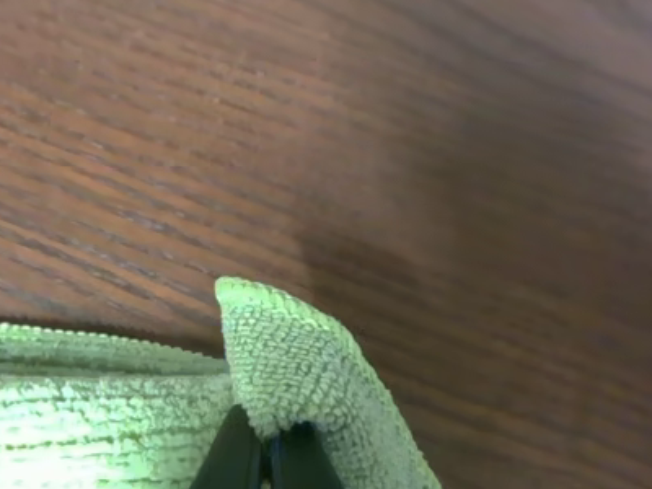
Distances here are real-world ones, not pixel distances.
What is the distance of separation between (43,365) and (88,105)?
3.10 inches

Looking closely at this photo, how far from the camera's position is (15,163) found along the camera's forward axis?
0.145m

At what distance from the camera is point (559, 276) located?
0.173 metres

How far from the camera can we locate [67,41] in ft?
0.519

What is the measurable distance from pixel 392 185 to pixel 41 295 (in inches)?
4.28

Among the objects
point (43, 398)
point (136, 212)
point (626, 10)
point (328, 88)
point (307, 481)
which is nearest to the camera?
point (307, 481)

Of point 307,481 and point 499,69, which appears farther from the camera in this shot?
point 499,69

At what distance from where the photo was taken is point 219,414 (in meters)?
0.135

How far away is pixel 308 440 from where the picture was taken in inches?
3.12

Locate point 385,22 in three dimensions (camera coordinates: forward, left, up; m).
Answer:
(0.184, -0.019, 0.075)

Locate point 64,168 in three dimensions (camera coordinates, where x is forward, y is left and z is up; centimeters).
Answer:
(14.8, 7.7, 2.3)

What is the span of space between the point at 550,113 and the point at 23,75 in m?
0.171

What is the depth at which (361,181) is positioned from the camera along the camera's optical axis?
0.167 meters

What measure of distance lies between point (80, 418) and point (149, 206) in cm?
6.1

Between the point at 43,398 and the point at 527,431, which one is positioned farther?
the point at 527,431

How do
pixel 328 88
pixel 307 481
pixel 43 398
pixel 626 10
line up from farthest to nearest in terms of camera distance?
pixel 626 10 > pixel 328 88 > pixel 43 398 > pixel 307 481

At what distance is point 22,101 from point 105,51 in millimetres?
30

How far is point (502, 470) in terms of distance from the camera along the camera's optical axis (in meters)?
0.154

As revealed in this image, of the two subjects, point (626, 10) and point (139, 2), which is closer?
point (139, 2)

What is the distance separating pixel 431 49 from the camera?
0.185m

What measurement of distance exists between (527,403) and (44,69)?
0.176m

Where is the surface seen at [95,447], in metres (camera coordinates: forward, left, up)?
(0.127, 0.059, -0.052)

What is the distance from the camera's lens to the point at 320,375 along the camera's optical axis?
0.095 meters
